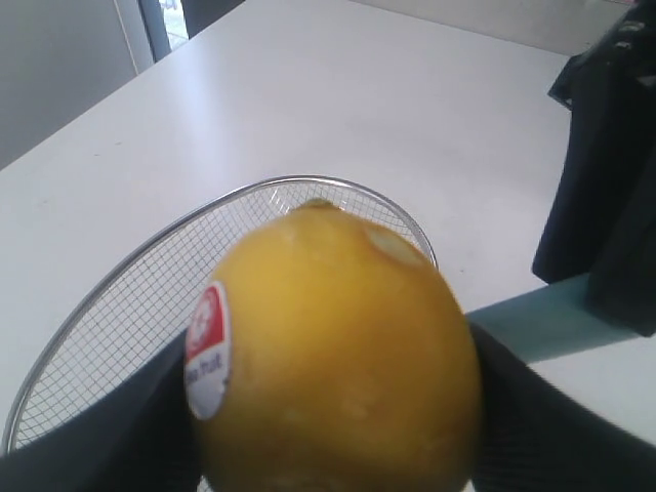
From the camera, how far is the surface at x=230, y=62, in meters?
Around 0.689 m.

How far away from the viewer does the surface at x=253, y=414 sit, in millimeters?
I'd say 77 mm.

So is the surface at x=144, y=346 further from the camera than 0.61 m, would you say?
No.

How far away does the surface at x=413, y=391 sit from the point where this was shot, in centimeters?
Roughly 8.0 cm.

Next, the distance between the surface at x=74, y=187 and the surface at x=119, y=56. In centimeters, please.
Around 61.9 cm.

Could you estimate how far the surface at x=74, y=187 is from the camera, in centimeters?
Close to 51.0 cm.

